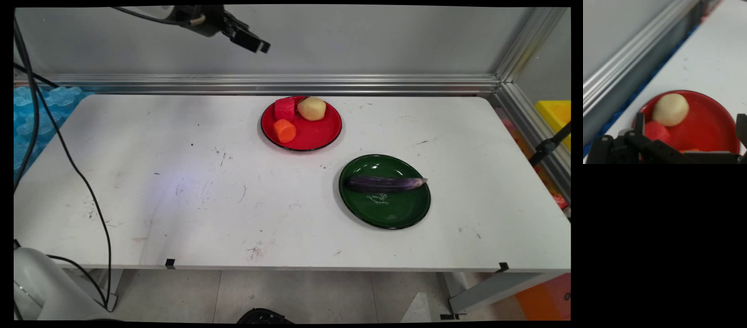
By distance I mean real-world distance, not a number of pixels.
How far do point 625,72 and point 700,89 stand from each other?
21.6 centimetres

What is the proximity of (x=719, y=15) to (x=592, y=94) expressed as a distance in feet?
1.79

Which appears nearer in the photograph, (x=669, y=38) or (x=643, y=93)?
(x=643, y=93)

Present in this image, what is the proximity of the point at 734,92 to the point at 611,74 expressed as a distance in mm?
338

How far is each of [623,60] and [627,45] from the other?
5.8 centimetres

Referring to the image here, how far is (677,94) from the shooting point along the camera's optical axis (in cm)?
51.4

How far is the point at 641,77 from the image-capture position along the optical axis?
71.4 cm

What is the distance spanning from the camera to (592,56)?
0.52 metres

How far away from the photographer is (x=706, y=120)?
522mm

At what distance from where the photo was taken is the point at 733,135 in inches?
19.09

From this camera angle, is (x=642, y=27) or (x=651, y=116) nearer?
(x=651, y=116)

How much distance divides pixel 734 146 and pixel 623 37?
15.97 inches

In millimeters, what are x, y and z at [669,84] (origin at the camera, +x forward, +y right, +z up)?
(592, 12, -7)

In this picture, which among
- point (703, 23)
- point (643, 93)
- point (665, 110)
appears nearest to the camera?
point (665, 110)

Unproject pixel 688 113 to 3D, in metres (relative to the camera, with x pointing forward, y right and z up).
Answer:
(0.532, 0.060, -0.082)

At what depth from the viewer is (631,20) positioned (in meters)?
0.59

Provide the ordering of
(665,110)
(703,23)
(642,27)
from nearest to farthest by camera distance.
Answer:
(665,110) < (642,27) < (703,23)

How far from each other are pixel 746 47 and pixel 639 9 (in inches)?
14.06

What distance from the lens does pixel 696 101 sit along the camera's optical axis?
0.55 m

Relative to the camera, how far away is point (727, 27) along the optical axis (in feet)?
2.44

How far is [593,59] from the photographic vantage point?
527mm

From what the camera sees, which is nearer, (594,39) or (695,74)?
(594,39)

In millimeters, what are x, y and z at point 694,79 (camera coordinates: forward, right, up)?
(604, 86, 8)
